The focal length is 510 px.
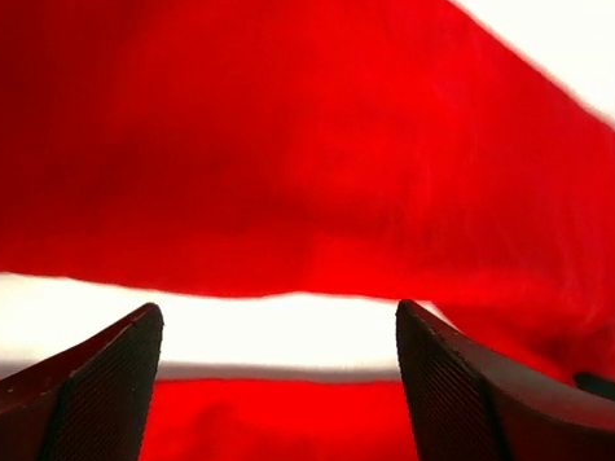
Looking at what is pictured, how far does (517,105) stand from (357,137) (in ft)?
0.48

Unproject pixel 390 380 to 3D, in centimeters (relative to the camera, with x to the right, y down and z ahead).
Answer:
(5.2, 9.5, 32.1)

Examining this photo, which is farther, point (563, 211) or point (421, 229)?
point (563, 211)

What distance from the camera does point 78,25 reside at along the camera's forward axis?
16.9 centimetres

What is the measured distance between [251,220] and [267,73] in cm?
6.4

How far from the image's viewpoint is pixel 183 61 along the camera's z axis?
7.64 inches

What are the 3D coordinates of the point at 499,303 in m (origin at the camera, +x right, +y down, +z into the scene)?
(0.132, 0.051, 0.357)

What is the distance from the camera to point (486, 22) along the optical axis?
31.1cm

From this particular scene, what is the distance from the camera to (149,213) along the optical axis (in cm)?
19.7

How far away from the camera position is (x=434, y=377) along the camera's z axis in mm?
111

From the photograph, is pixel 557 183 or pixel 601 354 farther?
pixel 601 354

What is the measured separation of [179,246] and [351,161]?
9.8 centimetres

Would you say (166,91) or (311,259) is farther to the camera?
(311,259)

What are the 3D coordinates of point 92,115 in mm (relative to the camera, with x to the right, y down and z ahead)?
(-76, -41, 177)

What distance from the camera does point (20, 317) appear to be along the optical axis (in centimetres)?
17.6

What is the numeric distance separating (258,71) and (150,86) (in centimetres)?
4.8

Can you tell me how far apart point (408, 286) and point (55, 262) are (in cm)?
19.6

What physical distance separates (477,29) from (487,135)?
0.206ft

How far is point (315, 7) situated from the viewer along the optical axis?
22.7 cm

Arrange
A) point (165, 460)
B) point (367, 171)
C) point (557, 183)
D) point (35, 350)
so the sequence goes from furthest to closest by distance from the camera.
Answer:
point (557, 183) > point (367, 171) > point (165, 460) > point (35, 350)

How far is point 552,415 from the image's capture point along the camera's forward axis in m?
0.07

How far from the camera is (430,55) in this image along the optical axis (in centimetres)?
28.1

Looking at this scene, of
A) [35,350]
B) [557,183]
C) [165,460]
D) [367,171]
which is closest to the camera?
[35,350]
